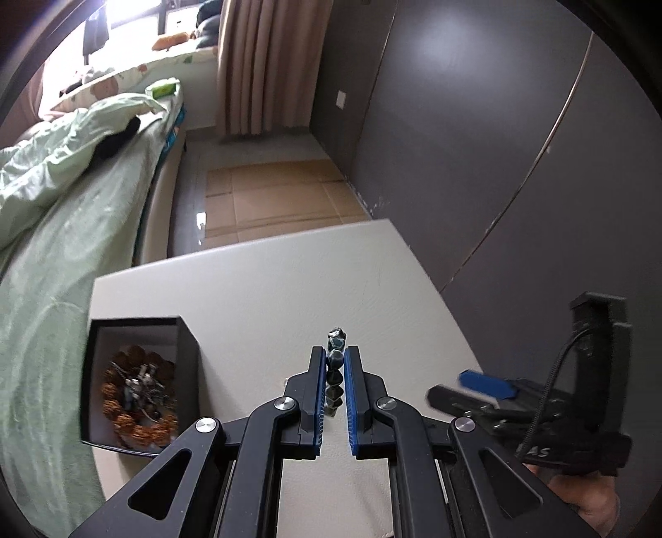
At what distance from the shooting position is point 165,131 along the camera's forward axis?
64.2 centimetres

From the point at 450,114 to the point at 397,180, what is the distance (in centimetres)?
33.7

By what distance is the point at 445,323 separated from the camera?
0.926 feet

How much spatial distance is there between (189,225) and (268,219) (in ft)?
1.083

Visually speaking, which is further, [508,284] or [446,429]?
[508,284]

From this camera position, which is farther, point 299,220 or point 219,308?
point 299,220

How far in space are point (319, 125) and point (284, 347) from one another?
1514 millimetres

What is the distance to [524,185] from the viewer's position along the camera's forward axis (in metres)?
0.410

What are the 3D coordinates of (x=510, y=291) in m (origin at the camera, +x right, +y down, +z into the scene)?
(0.434, 0.010, 0.515)

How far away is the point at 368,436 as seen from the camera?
0.065 m

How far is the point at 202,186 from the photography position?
1024mm

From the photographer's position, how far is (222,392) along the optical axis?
204 mm

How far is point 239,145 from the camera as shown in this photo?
1.275 m

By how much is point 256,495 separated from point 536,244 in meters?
0.614

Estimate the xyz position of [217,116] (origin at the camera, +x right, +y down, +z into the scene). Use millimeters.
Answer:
(-662, -983, 1114)

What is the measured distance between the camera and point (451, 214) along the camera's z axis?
649 mm

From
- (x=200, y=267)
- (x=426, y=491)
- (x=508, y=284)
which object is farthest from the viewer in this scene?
(x=508, y=284)

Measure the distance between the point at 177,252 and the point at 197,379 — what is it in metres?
0.776

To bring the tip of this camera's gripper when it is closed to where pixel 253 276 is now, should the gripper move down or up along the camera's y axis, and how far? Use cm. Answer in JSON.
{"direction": "up", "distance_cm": 4.7}

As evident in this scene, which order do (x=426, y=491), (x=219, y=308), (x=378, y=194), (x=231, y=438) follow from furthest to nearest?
(x=378, y=194), (x=219, y=308), (x=231, y=438), (x=426, y=491)

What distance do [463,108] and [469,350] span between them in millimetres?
617

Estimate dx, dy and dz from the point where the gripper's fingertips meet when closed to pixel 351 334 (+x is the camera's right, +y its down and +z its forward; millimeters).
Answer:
(20, 13, 129)

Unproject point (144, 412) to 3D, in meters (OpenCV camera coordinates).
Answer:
(-0.167, 0.111, 0.160)

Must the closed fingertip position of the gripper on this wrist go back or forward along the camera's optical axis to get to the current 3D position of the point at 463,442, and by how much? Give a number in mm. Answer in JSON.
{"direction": "back", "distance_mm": 77}

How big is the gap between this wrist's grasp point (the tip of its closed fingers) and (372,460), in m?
0.139

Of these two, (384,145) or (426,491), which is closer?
(426,491)

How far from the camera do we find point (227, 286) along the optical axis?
26.6 cm
